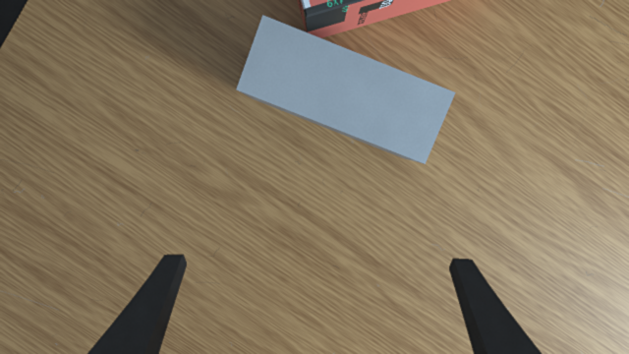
The block seen at (x=344, y=90) from the point at (x=341, y=22), distance, in m?

0.044 m.

Need to know the nearer one: the point at (x=273, y=155) or the block seen at (x=344, y=90).

The block seen at (x=344, y=90).

Depth estimate for the point at (x=394, y=166), please. Measure in m.

0.215 m.

depth from camera for the point at (x=341, y=22)
Measure in m.

0.186 m.

Estimate the distance from the camera to the point at (x=55, y=31). Measure in m.

0.207 m.

